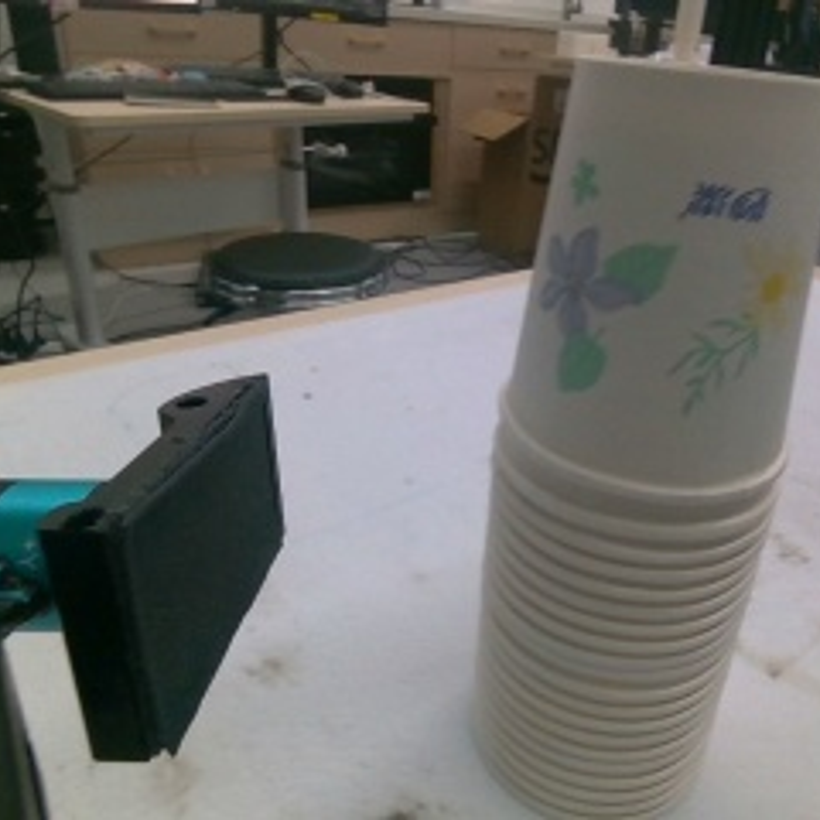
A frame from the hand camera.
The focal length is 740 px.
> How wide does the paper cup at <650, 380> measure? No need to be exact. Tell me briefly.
5 cm
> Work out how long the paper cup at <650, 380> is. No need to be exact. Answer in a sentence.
It's about 8 cm long.
